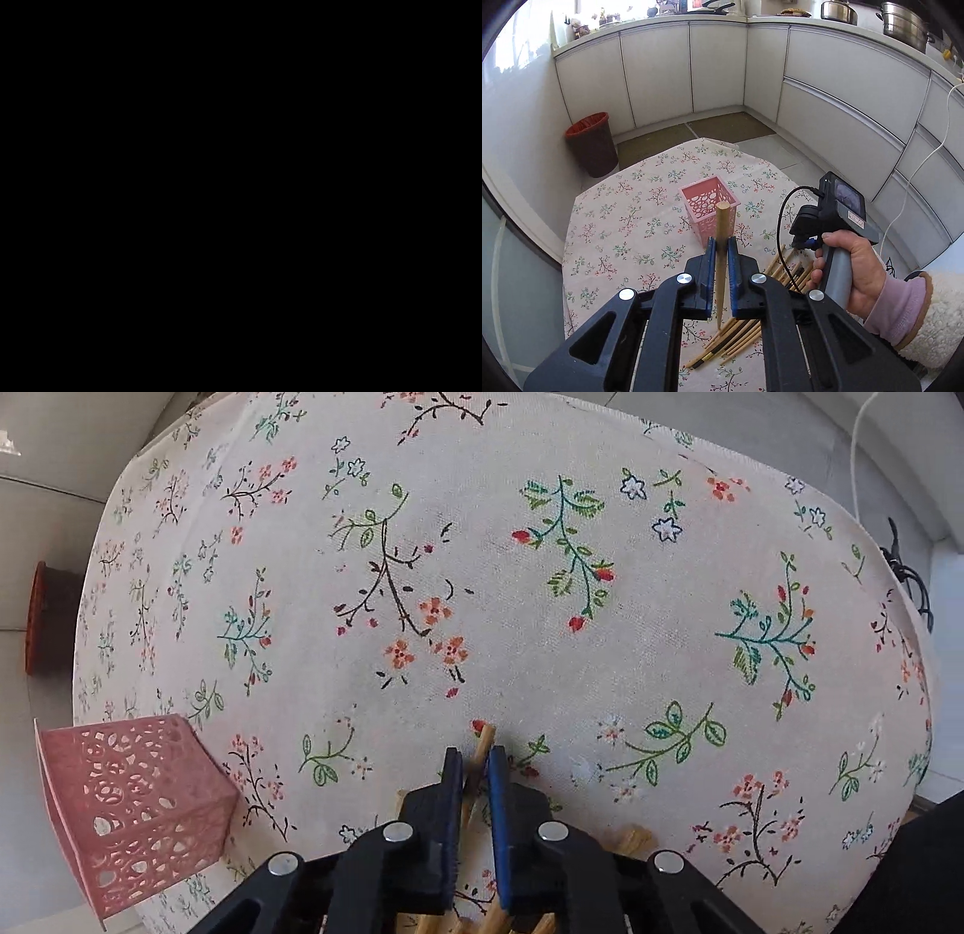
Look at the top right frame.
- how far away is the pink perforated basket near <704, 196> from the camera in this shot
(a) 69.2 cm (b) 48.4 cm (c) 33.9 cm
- (c)
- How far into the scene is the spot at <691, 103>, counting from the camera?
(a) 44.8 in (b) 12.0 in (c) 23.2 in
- (a)
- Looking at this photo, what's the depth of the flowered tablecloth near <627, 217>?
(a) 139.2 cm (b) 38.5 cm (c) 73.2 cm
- (b)
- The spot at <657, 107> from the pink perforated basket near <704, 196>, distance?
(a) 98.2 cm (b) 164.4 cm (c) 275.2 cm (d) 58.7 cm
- (a)
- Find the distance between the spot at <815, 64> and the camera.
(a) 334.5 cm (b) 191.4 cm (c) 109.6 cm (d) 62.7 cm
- (d)
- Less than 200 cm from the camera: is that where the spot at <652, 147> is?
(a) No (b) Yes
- (b)
